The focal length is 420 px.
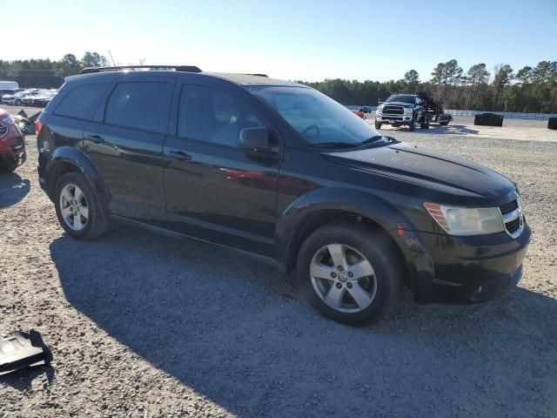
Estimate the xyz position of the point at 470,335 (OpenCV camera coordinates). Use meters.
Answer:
(1.43, 0.94, 3.13)

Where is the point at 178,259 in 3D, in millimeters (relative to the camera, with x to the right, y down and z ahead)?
(-1036, 520, 4379)

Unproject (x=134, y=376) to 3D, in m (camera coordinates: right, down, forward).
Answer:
(-0.88, 1.03, 2.58)

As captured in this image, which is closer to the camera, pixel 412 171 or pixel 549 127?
pixel 412 171

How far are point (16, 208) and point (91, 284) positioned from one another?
3130 mm

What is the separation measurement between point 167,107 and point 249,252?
161cm

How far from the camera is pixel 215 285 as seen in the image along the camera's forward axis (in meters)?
3.82

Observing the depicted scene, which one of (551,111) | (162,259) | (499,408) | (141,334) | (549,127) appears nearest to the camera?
(499,408)

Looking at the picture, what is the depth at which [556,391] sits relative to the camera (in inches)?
100

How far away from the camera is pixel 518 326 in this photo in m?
3.25

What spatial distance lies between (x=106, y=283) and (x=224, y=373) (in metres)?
1.72

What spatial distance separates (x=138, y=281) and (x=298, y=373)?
188cm

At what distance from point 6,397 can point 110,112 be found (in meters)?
2.89

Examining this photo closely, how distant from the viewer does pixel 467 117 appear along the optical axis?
5316 cm

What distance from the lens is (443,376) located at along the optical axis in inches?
105

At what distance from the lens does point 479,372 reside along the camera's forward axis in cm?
273

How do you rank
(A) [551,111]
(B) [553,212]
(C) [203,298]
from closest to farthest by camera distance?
(C) [203,298] < (B) [553,212] < (A) [551,111]

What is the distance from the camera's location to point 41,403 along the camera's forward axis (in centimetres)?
234

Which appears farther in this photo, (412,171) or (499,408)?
(412,171)

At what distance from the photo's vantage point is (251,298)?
3607 mm

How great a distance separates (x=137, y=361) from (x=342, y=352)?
4.46 ft

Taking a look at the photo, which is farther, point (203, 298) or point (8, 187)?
point (8, 187)

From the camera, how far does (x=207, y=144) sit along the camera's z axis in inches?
145
